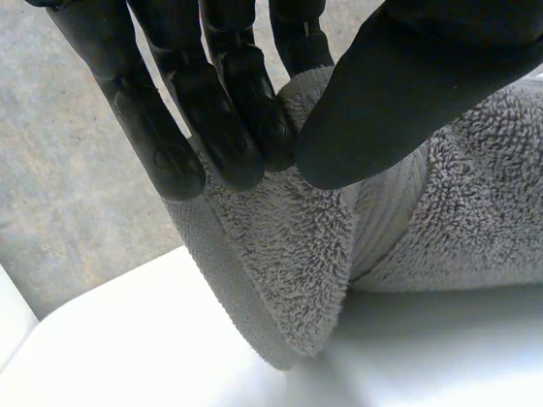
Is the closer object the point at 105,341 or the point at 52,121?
the point at 105,341

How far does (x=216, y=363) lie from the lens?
300 millimetres

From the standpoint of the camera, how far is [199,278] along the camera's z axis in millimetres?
457

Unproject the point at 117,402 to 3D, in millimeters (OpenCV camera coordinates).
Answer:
(-122, 159, 308)

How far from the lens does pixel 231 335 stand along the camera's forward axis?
1.070 ft

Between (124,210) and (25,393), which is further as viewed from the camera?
(124,210)

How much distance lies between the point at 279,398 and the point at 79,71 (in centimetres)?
48.9

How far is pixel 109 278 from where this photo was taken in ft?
1.888

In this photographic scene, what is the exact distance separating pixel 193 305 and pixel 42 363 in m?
0.180

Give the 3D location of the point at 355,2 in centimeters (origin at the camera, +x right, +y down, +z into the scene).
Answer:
(13.3, -31.9, 58.9)

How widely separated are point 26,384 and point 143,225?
24.3cm

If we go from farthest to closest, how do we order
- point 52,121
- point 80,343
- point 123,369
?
point 52,121 > point 80,343 > point 123,369

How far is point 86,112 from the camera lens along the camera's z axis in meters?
0.528

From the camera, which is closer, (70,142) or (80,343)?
(80,343)

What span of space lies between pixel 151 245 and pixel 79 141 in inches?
7.08

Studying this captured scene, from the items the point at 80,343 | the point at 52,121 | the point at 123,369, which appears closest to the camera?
the point at 123,369

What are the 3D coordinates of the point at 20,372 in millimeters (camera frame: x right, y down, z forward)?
(-270, 182, 419)

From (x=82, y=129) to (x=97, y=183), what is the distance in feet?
0.255

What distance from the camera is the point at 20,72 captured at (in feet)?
1.643

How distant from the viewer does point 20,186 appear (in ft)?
1.726

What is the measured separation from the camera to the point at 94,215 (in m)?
0.556

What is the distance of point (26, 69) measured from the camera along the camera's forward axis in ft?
1.645

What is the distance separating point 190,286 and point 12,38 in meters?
0.394
